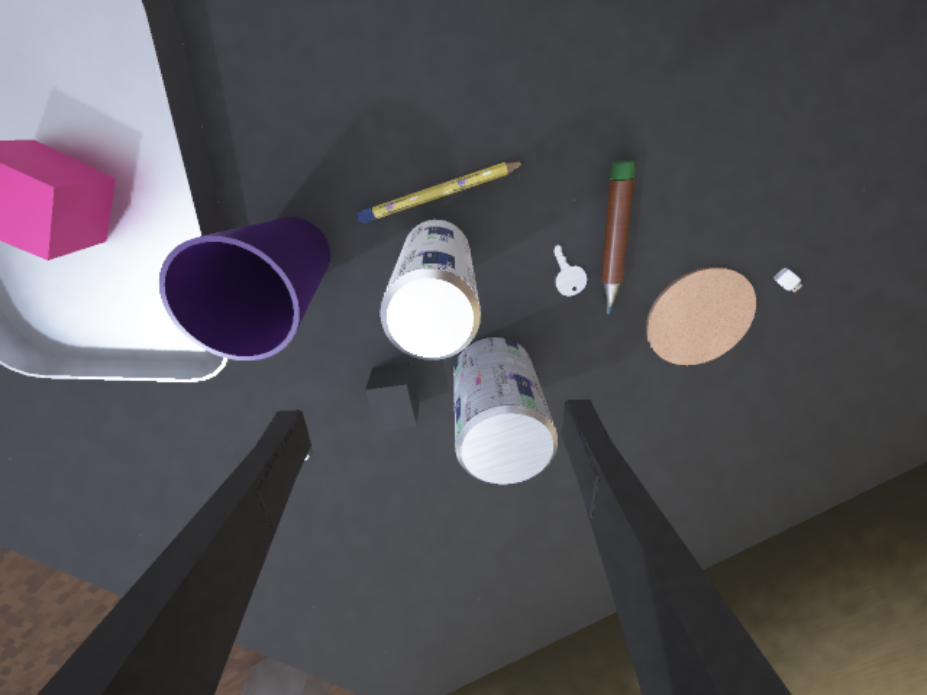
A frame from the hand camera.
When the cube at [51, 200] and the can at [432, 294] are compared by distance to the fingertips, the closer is the can.
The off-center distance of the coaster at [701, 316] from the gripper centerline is two hundred twenty-six millimetres to the right.
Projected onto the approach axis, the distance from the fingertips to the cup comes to one hundred seventy millimetres.
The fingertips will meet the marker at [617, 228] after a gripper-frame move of one hundred thirty-one millimetres to the right, twenty-two millimetres up and two hundred five millimetres forward.
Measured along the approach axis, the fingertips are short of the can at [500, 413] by one hundred eleven millimetres.
